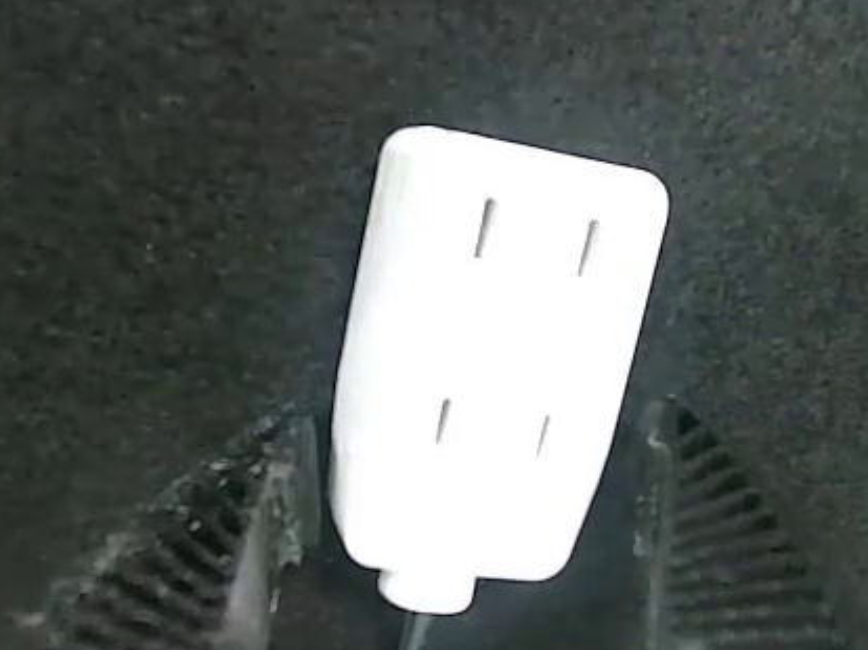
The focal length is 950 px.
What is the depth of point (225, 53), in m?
0.11
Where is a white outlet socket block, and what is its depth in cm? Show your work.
Position in the image: (489, 349)
Opposite edges: (432, 613), (531, 147)
Apparent span = √((531 − 432)² + (613 − 147)²) = 476 px
True span ≈ 5.5 cm
Distance from the camera = focal length × true span / apparent span = 950 × 5.5 / 476 = 11.0 cm
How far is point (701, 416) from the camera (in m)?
0.13
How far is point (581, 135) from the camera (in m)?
0.12
